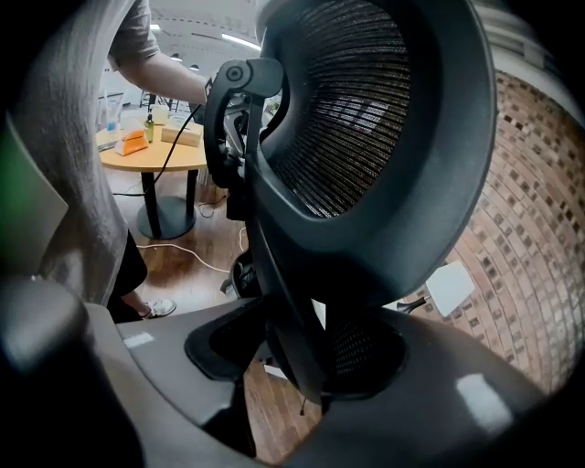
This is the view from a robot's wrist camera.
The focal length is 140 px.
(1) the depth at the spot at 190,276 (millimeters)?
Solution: Roughly 819 mm.
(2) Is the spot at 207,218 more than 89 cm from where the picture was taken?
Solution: Yes
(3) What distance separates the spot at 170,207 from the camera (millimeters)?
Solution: About 1043 mm from the camera.
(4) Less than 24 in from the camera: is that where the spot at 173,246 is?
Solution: No
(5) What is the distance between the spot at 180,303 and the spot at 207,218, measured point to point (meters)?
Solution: 0.826 m or so.
